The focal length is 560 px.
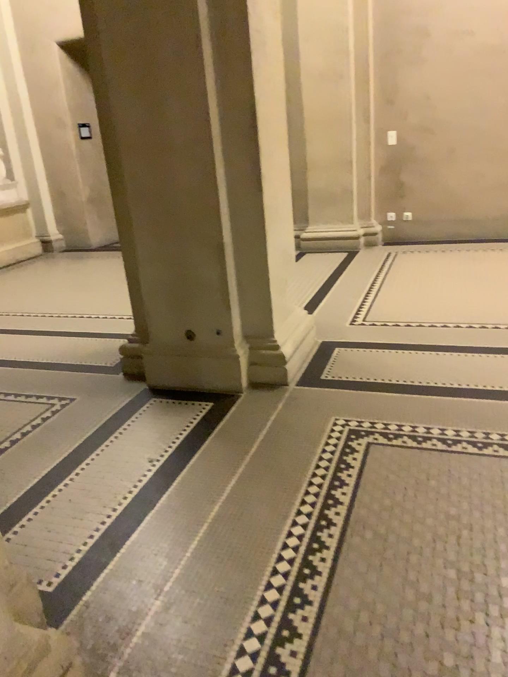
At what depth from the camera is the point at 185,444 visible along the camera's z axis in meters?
2.64

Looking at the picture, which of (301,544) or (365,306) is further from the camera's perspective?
(365,306)

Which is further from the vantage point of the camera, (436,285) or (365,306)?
(436,285)

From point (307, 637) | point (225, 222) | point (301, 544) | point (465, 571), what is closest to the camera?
point (307, 637)

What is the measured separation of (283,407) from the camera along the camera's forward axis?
2.91 metres

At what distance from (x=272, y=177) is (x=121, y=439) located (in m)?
1.59

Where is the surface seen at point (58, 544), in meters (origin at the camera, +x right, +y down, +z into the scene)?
(-0.71, 0.78, 2.05)

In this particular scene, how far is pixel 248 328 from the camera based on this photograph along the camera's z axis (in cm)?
317

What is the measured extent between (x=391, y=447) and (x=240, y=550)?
873mm

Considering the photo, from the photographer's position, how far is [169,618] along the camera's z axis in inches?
66.5

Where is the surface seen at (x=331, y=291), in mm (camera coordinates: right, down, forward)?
(667, -344, 4797)

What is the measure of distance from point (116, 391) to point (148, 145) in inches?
55.8

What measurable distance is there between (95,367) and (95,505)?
158 cm

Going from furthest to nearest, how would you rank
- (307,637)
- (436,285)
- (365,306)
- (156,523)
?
(436,285) > (365,306) > (156,523) > (307,637)

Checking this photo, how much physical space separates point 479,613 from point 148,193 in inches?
93.5

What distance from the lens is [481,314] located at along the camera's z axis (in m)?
3.93

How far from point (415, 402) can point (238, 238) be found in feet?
4.17

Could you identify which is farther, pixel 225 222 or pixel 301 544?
pixel 225 222

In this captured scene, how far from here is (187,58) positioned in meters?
2.64

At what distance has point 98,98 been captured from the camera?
10.3ft

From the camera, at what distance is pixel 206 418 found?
2.88 metres

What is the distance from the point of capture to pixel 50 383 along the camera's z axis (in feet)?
11.6

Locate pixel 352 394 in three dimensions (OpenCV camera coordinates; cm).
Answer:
(53, 34, 300)
